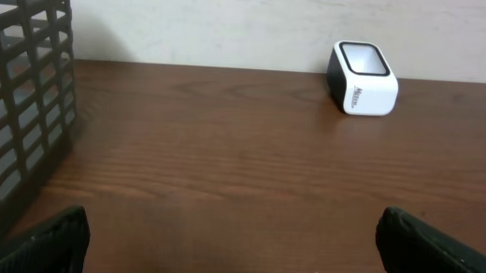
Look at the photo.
fingertips to the basket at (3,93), forward component along the gripper's pointing direction only? In inches, please. -> 5.1 inches ahead.
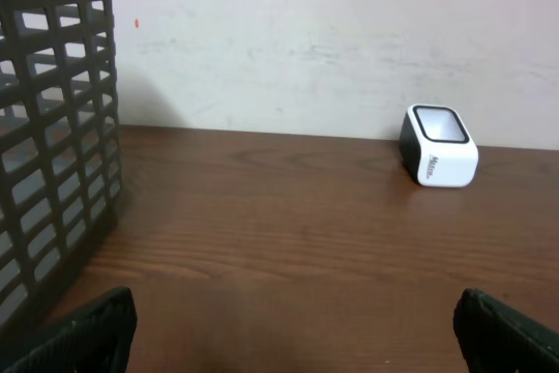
fingertips to the basket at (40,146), forward component along the gripper's pointing direction only? In inches, please. -> 5.2 inches ahead.
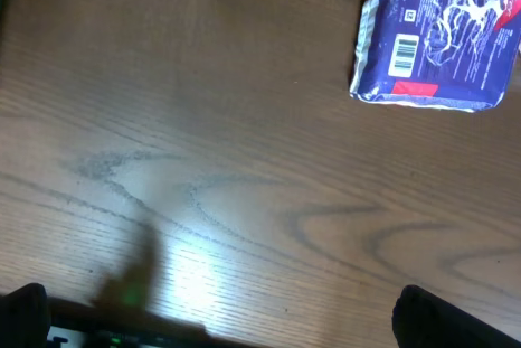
fingertips to the packet at (442,19), forward component along the gripper's pointing direction only? In inches, please. -> 10.0 inches ahead.
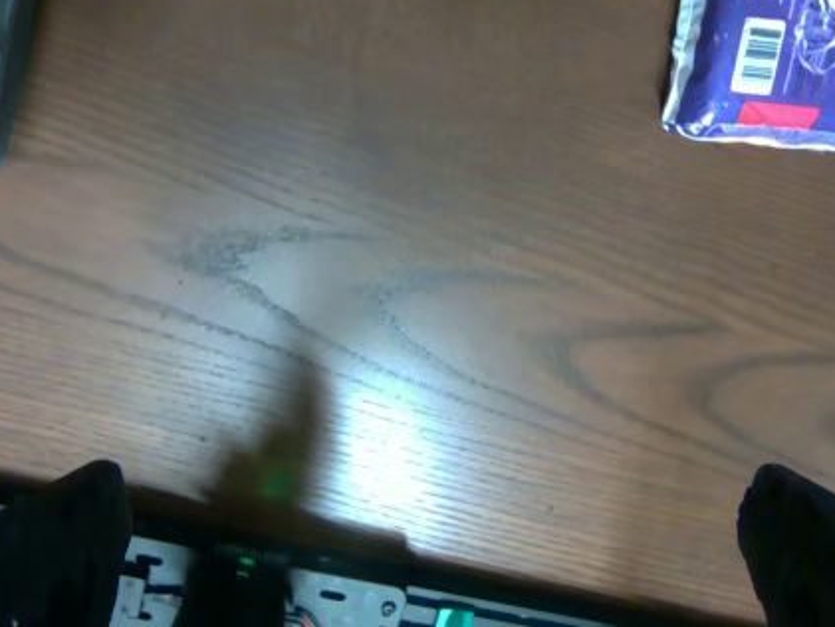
fingertips to the barcode, forward component along the gripper's pointing direction only? In inches, please. -> 9.4 inches ahead.
